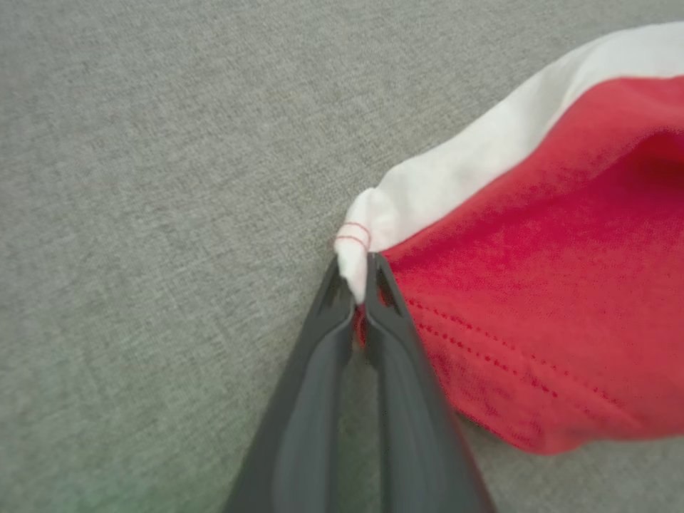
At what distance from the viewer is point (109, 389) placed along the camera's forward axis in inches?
2.96

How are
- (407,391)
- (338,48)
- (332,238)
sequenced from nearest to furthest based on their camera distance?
(407,391), (332,238), (338,48)

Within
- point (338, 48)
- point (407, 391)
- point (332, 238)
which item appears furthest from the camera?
point (338, 48)

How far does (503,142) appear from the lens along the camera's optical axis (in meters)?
0.11

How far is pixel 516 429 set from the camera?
0.08 m

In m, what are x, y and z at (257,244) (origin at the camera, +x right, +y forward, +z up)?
(-0.022, 0.092, 0.003)

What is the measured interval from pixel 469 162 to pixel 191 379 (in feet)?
0.32

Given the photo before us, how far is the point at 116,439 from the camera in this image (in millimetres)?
72

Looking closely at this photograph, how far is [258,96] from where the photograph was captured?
0.368 feet

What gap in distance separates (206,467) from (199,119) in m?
0.09

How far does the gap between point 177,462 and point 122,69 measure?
116 mm

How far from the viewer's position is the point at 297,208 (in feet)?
0.32

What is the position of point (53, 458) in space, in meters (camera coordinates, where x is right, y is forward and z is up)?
(-0.058, 0.069, -0.041)

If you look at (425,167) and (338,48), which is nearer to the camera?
(425,167)

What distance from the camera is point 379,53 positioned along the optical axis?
0.13m

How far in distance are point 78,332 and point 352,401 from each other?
6.5 centimetres

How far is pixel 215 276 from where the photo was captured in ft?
0.29

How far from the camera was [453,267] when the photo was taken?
3.91 inches

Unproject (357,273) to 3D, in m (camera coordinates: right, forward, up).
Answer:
(0.004, 0.088, -0.004)

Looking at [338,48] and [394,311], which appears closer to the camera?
[394,311]

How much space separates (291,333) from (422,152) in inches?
2.81

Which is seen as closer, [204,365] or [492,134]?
[204,365]
